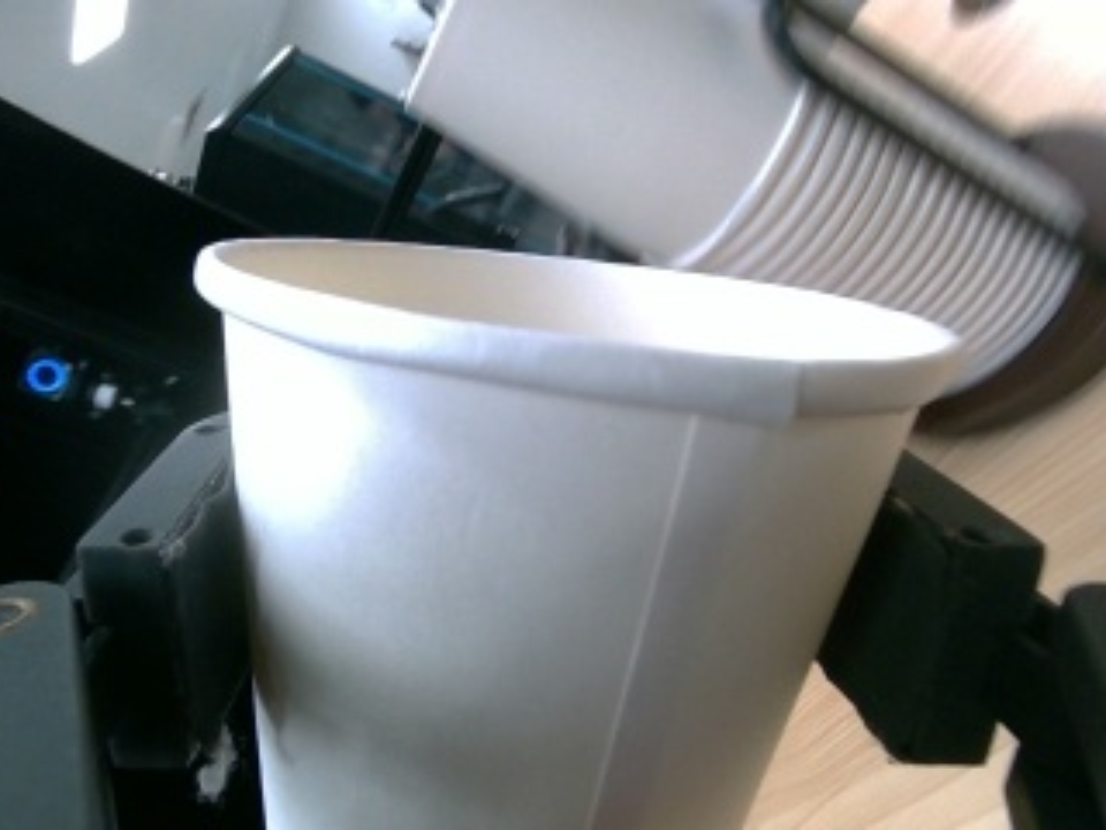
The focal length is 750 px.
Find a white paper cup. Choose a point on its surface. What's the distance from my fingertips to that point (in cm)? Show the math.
Where the fingertips would meet: at (516, 458), depth ≈ 11.2 cm
White paper cup: at (540, 555), depth ≈ 5.7 cm
Ahead = object depth − fingertip depth = 5.7 − 11.2 = -5.5 cm
Right of the fingertips ≈ -0.3 cm
Down from the fingertips ≈ 0.4 cm
Total distance = √(ahead² + right² + down²) = √((-5.5)² + (-0.3)² + 0.4²) = 5.5 cm
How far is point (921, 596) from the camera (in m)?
0.069
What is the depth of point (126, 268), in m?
1.354
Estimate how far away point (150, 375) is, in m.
1.395
